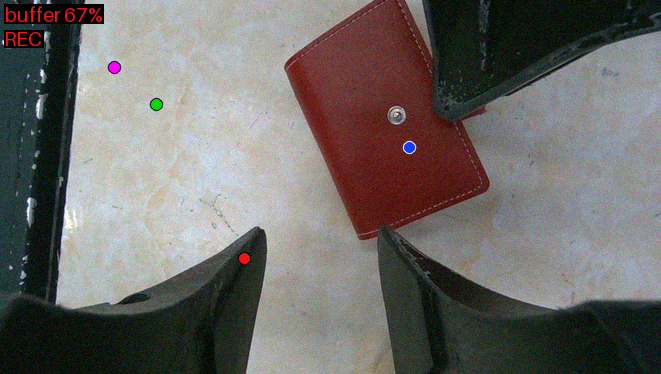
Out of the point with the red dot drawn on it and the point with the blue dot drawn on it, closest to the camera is the point with the red dot drawn on it.
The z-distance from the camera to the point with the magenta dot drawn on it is 0.20 meters.
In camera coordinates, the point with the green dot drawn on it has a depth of 0.20 meters.
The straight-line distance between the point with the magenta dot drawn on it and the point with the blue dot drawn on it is 0.18 meters.
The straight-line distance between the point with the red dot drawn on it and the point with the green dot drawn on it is 0.14 meters.
